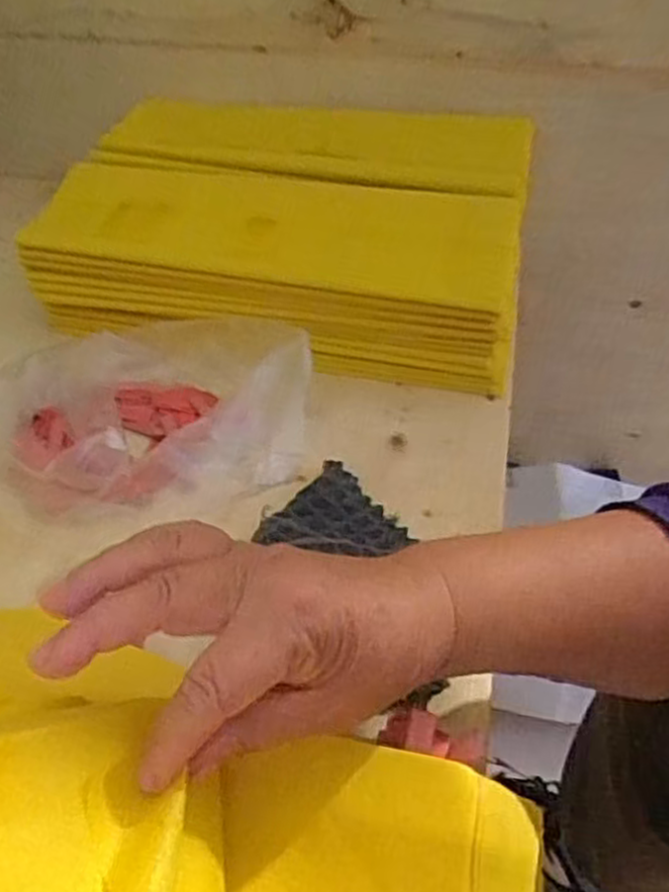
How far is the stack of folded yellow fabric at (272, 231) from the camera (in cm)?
61.7
